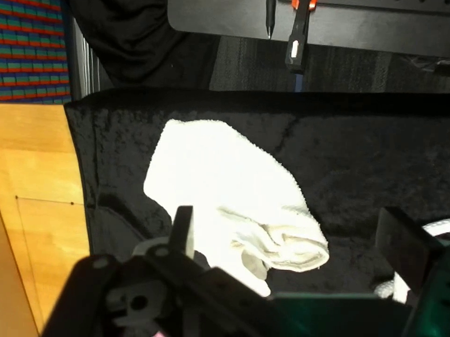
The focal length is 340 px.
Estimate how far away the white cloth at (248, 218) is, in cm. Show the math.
True size ≈ 23.5 cm
Edges: (165, 125), (295, 271)
Apparent size = √((295 - 165)² + (271 - 125)²) = 195 px
Depth = focal length · true size / apparent size = 340 · 23.5 / 195 = 41.0 cm
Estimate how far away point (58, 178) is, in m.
0.503
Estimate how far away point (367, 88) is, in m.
1.212
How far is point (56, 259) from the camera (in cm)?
54.8
